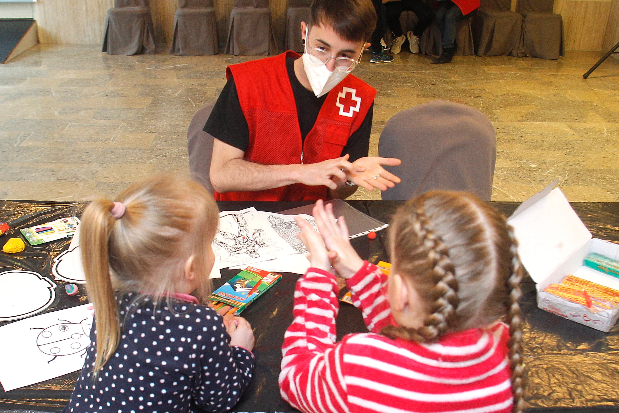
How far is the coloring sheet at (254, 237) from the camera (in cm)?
168.4
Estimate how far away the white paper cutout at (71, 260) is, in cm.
156.5
